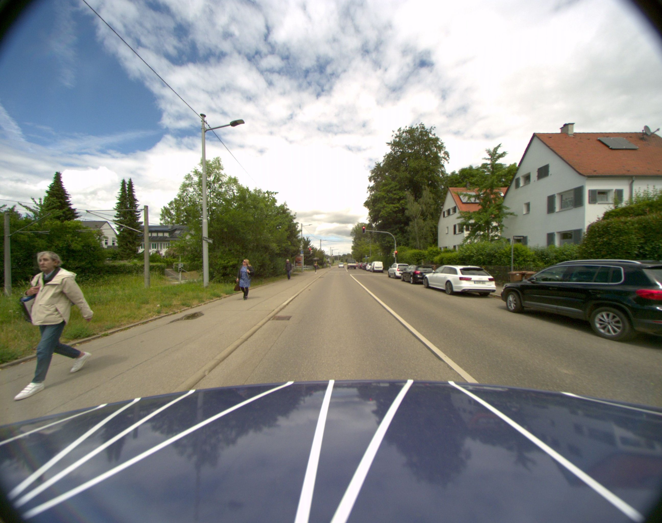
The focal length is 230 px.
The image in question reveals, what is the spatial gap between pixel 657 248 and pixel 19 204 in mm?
38984

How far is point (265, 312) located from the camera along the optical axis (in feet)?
25.4

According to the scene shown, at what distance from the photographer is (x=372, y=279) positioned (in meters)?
21.7

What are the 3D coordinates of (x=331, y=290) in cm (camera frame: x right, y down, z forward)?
(-7, 155, 1341)

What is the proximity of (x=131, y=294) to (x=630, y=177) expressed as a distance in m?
28.8

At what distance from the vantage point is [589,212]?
15182 mm

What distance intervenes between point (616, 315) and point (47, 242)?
34910 mm

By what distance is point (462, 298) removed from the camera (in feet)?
36.6

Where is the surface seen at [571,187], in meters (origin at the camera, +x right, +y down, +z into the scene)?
(16.52, -5.28, 16.08)

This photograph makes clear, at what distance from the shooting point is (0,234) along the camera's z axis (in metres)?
18.9

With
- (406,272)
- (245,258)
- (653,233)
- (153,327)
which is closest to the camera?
(153,327)

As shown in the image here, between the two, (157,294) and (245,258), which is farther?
(245,258)

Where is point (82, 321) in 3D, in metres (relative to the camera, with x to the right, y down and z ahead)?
(-3.32, 0.76, 3.09)

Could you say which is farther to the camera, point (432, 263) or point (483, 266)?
point (432, 263)

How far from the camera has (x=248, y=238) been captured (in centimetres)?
1383

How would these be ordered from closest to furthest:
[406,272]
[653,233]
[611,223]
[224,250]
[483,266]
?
[653,233]
[611,223]
[224,250]
[483,266]
[406,272]

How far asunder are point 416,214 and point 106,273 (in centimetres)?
4439

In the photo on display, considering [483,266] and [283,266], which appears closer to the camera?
[483,266]

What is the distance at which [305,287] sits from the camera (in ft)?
49.3

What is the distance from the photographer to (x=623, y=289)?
181 inches

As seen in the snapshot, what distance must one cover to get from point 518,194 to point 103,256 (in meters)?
42.9

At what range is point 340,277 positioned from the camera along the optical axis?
24538 mm

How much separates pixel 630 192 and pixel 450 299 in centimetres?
1578
